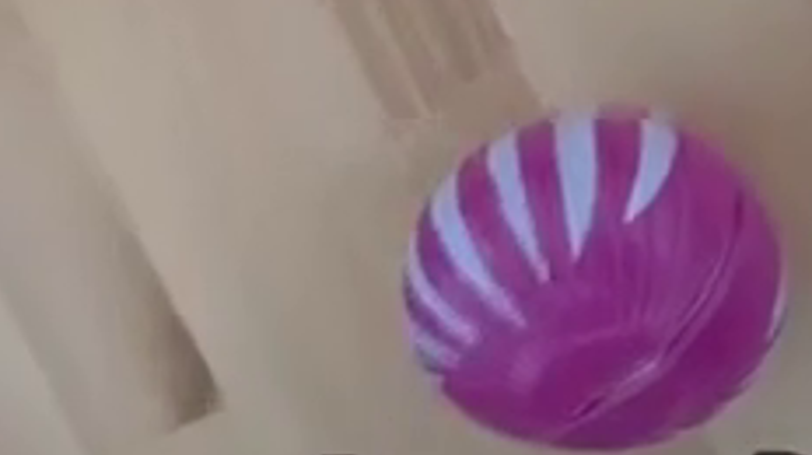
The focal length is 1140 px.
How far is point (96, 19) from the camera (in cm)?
22.5
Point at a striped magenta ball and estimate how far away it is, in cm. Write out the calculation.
Position in the image: (596, 278)
Endpoints: (407, 280), (778, 280)
Apparent size = 778 - 407 = 371 px
Real size ≈ 5.0 cm
Distance = focal length · real size / apparent size = 1140 · 5.0 / 371 = 15.4 cm
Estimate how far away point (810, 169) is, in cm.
17.3
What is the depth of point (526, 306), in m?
0.147
